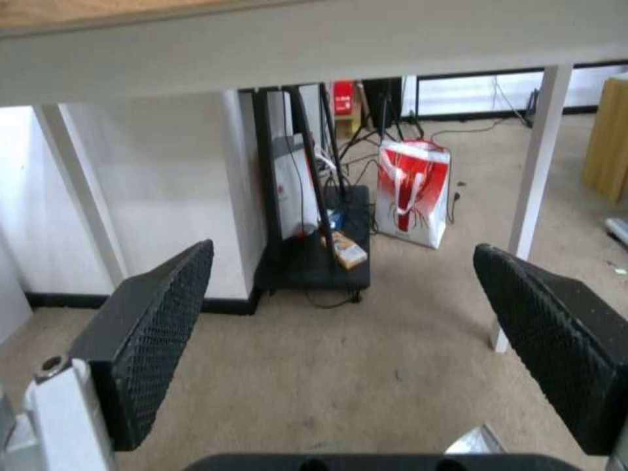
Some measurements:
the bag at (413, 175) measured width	0.9 ft
